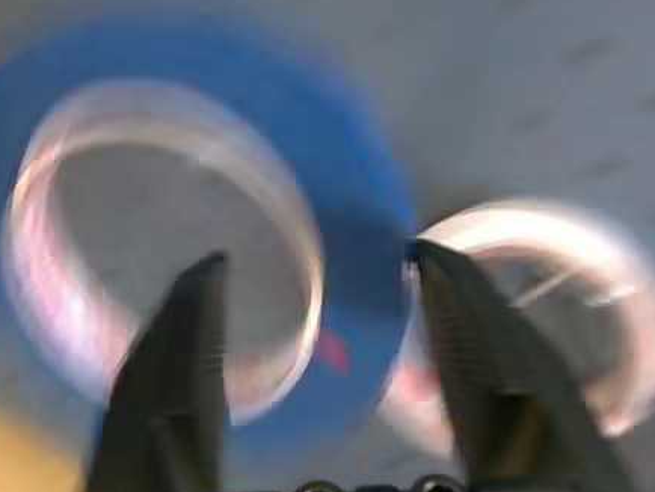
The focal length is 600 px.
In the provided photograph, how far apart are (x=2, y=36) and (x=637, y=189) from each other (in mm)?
261

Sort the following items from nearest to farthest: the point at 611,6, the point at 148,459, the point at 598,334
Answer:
1. the point at 148,459
2. the point at 611,6
3. the point at 598,334

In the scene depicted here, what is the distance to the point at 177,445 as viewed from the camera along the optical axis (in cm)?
8.3

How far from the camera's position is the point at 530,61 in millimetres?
209

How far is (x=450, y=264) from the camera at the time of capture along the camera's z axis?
4.68 inches

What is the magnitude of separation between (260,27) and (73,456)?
0.814 ft

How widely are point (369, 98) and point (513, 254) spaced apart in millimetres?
84

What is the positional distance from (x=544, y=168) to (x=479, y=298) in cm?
13.8

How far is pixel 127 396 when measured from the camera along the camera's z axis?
0.279 ft

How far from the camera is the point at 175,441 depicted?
0.082m

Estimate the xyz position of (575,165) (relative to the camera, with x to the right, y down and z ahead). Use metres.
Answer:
(0.093, -0.030, 0.227)

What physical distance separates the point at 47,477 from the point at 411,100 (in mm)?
262

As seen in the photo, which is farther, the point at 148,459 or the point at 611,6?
the point at 611,6

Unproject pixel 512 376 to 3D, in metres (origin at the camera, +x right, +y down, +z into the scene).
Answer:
(0.027, 0.019, 0.089)

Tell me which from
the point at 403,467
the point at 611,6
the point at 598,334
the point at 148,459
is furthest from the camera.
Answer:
the point at 403,467

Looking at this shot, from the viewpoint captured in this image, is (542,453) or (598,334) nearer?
(542,453)

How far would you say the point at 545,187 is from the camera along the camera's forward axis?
23.1 cm

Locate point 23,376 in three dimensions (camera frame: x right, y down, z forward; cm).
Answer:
(-17.3, 7.5, 32.8)

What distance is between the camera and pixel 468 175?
235 millimetres

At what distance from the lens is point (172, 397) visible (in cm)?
8.5

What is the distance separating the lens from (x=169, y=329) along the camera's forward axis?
0.323 feet

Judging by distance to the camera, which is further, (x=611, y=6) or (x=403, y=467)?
(x=403, y=467)
